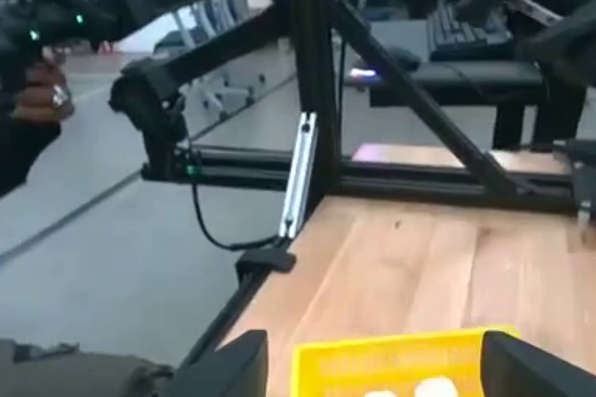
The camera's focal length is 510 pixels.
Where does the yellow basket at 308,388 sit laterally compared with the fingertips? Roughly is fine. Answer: From here, 3 centimeters to the left.
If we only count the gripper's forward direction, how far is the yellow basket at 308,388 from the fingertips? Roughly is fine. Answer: Estimated 19 centimeters.
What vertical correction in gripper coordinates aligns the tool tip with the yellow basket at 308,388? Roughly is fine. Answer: It's 14 centimeters down in the gripper's frame.
